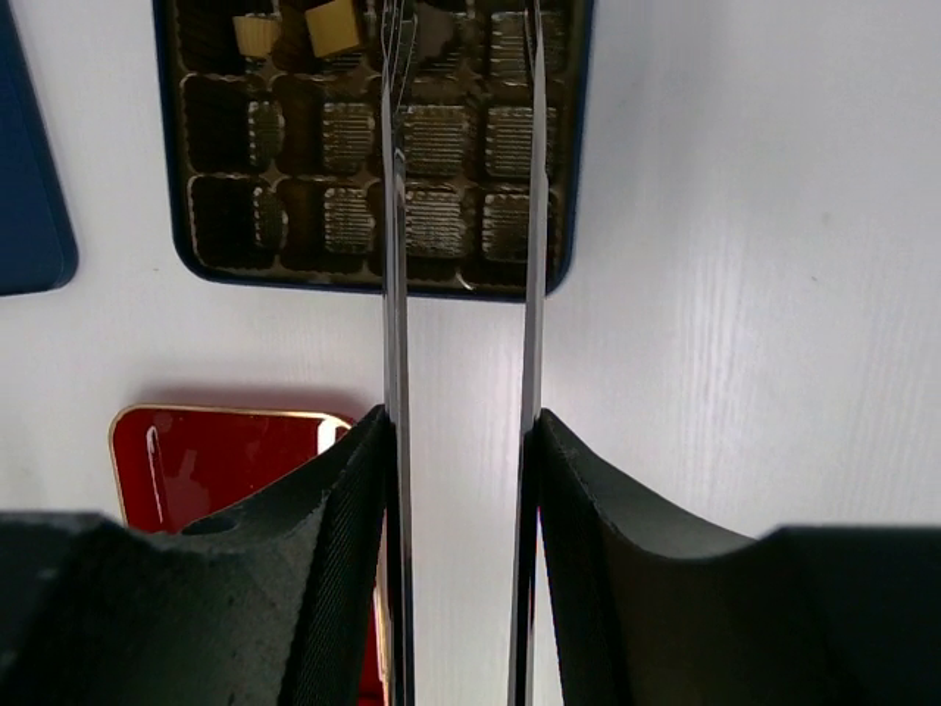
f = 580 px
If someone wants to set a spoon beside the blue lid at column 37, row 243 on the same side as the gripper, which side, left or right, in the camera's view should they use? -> Right.
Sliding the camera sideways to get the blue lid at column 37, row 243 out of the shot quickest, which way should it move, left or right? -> Right.
